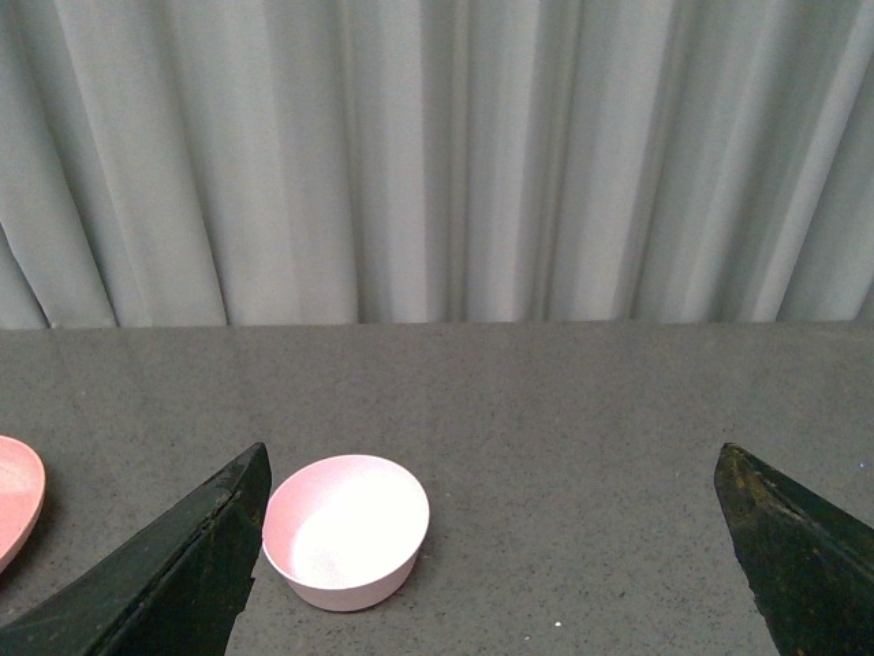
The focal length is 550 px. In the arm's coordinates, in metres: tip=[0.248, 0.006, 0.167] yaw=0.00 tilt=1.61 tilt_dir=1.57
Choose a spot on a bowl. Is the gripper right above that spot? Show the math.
Bowl: pixel (347, 520)
Where the gripper would land: below the image
Offset right in the image ~ -0.088 m
Offset up in the image ~ 0.246 m
Image right, in the arm's axes = (cos(yaw), sin(yaw)) = (cos(0.00), sin(0.00)) = (1.000, 0.000)
Image up, in the arm's axes = (-sin(yaw), cos(yaw)) = (0.000, 1.000)
Move = offset right * image right + offset up * image up = -0.088 * (1.000, 0.000) + 0.246 * (0.000, 1.000) = (-0.088, 0.246) m
New position = tip + move = (0.248, 0.006) + (-0.088, 0.246) = (0.160, 0.252) m
Length of the move = sqrt((-0.088)**2 + 0.246**2) = 0.261 m
Lined up (within 0.02 m)? 0.261 >= 0.02, so no
